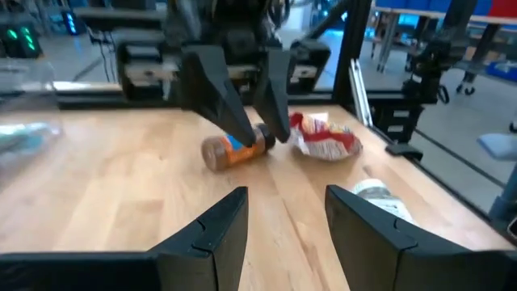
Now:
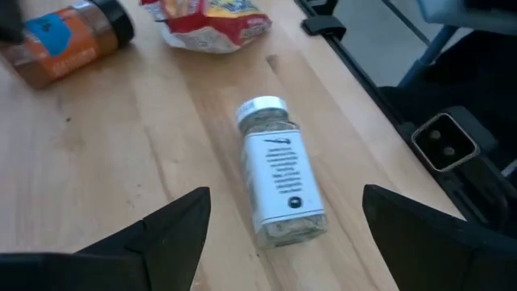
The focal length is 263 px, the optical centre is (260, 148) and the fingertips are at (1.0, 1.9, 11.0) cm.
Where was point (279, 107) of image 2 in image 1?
[382, 186]
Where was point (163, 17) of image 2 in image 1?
[300, 133]
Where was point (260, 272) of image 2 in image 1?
out of view
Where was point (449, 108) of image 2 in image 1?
out of view
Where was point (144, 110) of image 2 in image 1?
[280, 189]
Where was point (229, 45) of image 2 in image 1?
[341, 153]
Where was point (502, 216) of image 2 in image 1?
out of view
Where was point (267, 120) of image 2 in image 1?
[375, 194]
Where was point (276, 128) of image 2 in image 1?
[383, 198]
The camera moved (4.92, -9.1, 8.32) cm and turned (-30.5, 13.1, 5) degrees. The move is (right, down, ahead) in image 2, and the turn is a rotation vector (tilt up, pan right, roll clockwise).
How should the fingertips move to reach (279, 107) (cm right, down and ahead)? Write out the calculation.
Same point in image 1: (382, 186)
Lens distortion: small
Corrected for the turn = (382, 186) rotated by (30.5, -13.1, -5) degrees = (317, 34)
Disparity in y = 34 - 107 = -73 px
Pixels from centre = 34 - 148 = -114 px
Depth = (focal length * move down - pixels from centre * move ahead) / disparity = (263 * (-9.1) - (-114) * 8.32) / (-73) = (-2393.3 - (-948.48)) / (-73) = -1444.82 / (-73) = 19.8 cm
Right of the camera = (x - centre x) * depth / focal length = (279 - 260) * 19.8 / 263 = 1.4 cm
Down from the camera = (y - centre y) * depth / focal length = (107 - 148) * 19.8 / 263 = -3.1 cm
Offset = (right, down, depth) - fingertips = (1.4, -3.1, 19.8) - (1.0, 1.9, 11.0) = (0.4, -5.0, 8.8) cm
Between the fingers? no
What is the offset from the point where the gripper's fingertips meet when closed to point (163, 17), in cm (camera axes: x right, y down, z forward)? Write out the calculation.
Same point in image 1: (300, 133)
Lens distortion: small
Corrected for the turn = (300, 133) rotated by (30.5, -13.1, -5) degrees = (231, -29)
Disparity in x = 231 - 163 = 68 px
Pixels from centre = 231 - 260 = -29 px
Depth = (focal length * move right - pixels from centre * move ahead) / disparity = (263 * 4.92 - (-29) * 8.32) / 68 = (1293.96 - (-241.28)) / 68 = 1535.24 / 68 = 22.6 cm
Right of the camera = (x - centre x) * depth / focal length = (163 - 260) * 22.6 / 263 = -8.3 cm
Down from the camera = (y - centre y) * depth / focal length = (17 - 148) * 22.6 / 263 = -11.3 cm
Offset = (right, down, depth) - fingertips = (-8.3, -11.3, 22.6) - (1.0, 1.9, 11.0) = (-9.3, -13.2, 11.6) cm
Between the fingers? no
